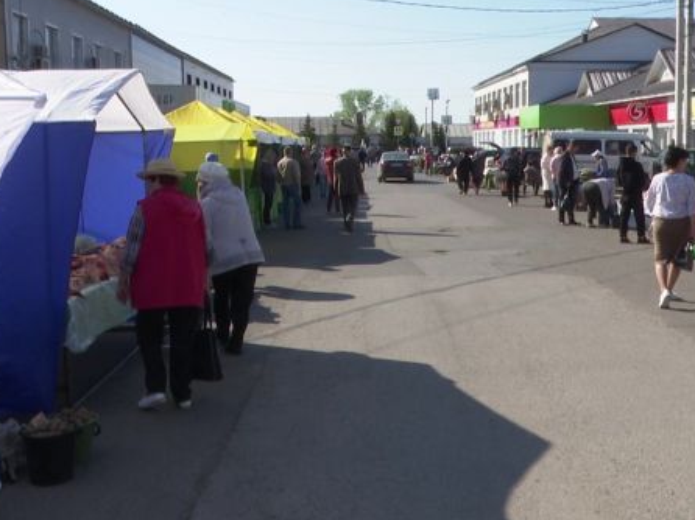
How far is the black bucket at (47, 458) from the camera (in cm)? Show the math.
Edges: (51, 434), (51, 486)
Actual size ≈ 28.6 cm
Size in the image = 486 − 434 = 52 px
Focal length ≈ 950 px
Depth = focal length × actual size / size in the image = 950 × 28.6 / 52 = 522.5 cm
